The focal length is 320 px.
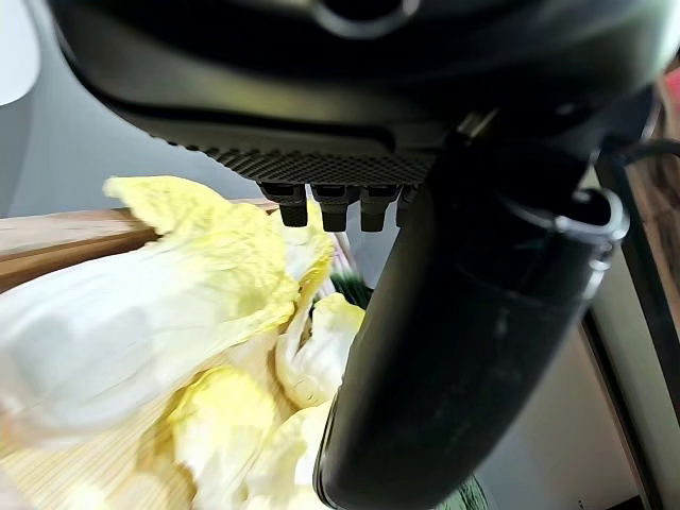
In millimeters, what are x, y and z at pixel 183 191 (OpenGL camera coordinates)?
(-121, 54, -222)

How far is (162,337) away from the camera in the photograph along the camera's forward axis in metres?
0.164

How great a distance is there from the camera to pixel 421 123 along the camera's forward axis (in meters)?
0.052

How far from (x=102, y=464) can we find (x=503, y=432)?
0.635 ft

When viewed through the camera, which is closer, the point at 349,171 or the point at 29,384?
the point at 349,171

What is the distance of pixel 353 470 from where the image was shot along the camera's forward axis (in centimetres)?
7.5

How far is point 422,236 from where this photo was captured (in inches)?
2.19

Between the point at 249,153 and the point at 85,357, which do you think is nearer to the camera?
the point at 249,153

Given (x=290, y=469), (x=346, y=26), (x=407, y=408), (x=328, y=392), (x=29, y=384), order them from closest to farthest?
(x=346, y=26)
(x=407, y=408)
(x=29, y=384)
(x=290, y=469)
(x=328, y=392)

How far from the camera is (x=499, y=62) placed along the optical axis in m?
0.041

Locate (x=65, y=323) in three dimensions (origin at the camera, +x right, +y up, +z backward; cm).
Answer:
(-11.9, -2.2, -13.0)

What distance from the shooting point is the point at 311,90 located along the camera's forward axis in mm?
46

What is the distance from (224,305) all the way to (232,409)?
0.274 ft

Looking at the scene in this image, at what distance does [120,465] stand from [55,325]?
89mm

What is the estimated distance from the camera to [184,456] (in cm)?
19.4

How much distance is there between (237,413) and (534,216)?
0.244 meters

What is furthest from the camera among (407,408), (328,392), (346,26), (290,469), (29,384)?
(328,392)

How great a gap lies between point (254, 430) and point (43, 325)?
5.87 inches

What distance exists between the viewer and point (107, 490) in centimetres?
15.5

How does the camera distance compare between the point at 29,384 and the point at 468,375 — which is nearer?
the point at 468,375

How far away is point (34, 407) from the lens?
118 millimetres

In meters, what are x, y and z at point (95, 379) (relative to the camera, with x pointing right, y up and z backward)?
(-0.110, -0.046, -0.133)

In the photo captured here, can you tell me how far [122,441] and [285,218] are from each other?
0.491ft
